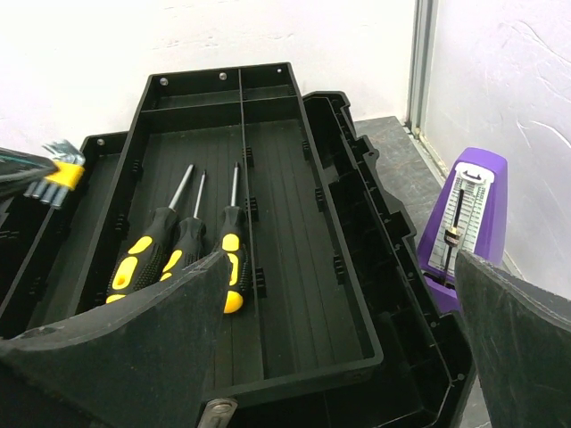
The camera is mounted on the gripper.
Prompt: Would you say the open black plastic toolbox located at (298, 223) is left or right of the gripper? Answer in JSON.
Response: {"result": "left"}

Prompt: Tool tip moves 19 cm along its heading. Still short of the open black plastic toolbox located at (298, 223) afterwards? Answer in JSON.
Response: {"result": false}

